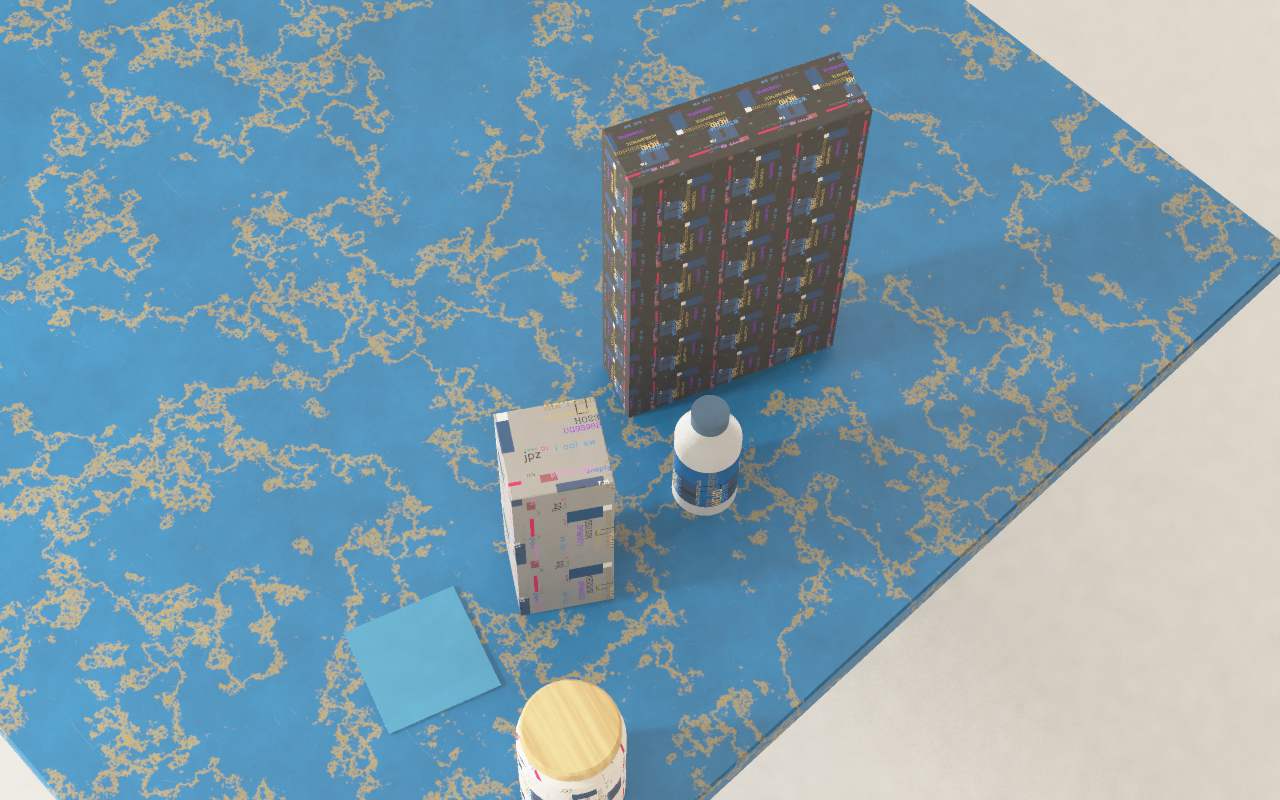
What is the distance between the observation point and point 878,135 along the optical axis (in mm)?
1969

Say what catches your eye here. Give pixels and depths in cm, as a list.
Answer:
- jar (571,744): 154.6 cm
- tile (421,660): 170.7 cm

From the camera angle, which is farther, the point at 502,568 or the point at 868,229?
the point at 868,229

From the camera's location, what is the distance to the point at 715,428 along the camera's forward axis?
1676 mm

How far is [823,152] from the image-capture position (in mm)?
1598

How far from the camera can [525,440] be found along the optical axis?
1582mm

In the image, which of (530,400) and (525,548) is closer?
(525,548)

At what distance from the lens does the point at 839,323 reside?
1869 millimetres

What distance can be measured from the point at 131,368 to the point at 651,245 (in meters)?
0.499

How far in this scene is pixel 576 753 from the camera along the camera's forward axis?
5.060ft

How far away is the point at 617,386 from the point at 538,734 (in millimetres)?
371

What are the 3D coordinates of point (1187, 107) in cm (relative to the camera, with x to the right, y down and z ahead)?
(70.9, -37.9, 283.9)

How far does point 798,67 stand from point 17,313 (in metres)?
0.719

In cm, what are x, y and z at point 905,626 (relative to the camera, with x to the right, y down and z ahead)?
(29.9, 25.5, 246.8)

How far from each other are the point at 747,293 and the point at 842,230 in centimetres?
9.0

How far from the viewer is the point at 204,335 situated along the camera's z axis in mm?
1856

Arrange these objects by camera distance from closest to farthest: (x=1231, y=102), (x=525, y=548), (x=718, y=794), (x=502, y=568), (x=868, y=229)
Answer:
(x=525, y=548) < (x=502, y=568) < (x=868, y=229) < (x=718, y=794) < (x=1231, y=102)

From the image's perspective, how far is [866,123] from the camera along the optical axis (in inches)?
62.56
